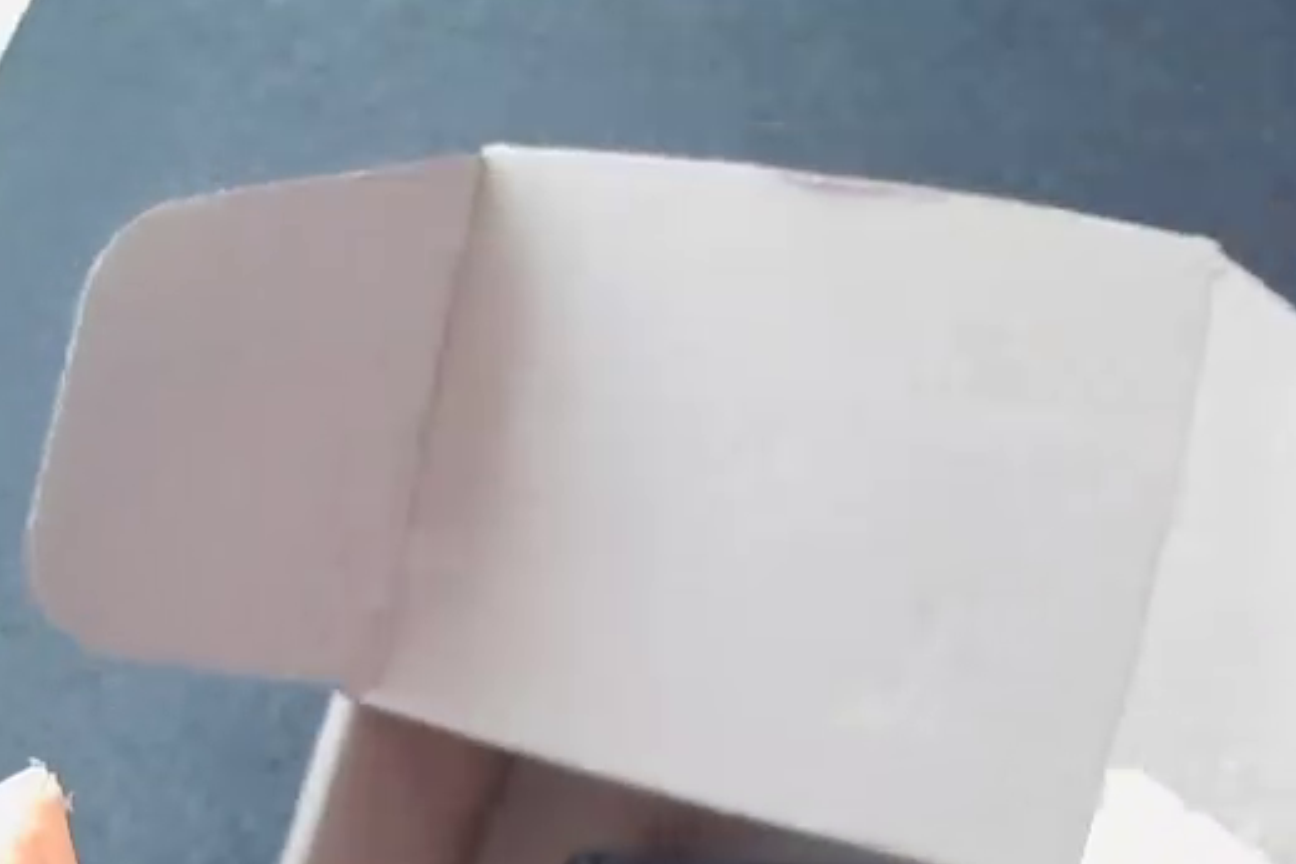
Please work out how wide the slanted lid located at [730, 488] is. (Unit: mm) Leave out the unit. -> 129
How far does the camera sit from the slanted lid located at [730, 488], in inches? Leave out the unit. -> 10.8
